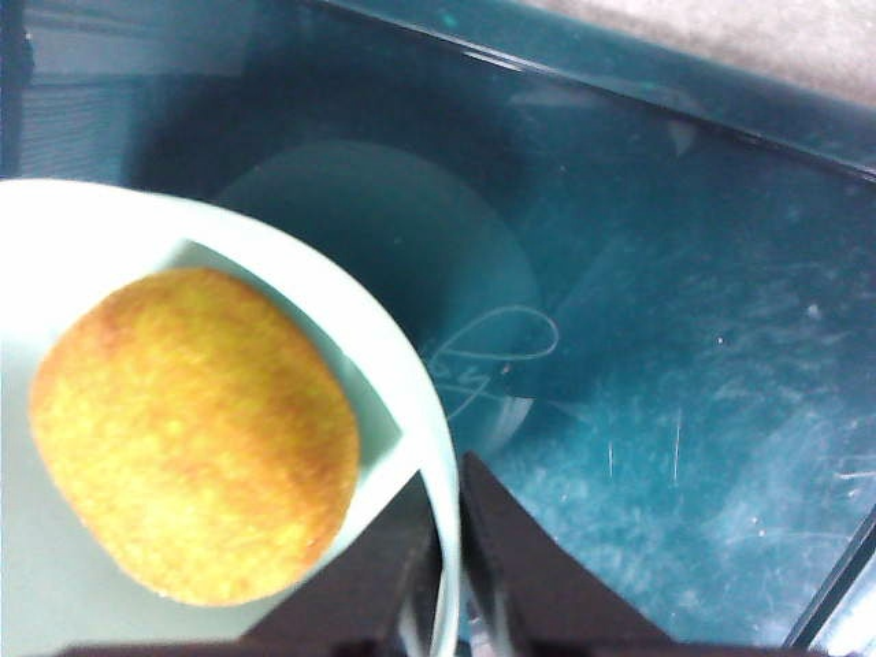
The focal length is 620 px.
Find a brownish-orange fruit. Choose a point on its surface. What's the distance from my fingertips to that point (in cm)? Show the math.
Where the fingertips would meet: pixel (453, 475), depth ≈ 12.3 cm
Brownish-orange fruit: pixel (193, 423), depth ≈ 11.5 cm
Ahead = object depth - fingertip depth = 11.5 - 12.3 = -0.8 cm
Right of the fingertips ≈ -4.8 cm
Down from the fingertips ≈ -1.2 cm
Straight-line distance = √(ahead² + right² + down²) = √((-0.8)² + (-4.8)² + (-1.2)²) = 5.0 cm
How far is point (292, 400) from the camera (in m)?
0.120
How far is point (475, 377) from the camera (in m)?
0.142
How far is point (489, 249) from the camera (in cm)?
13.2
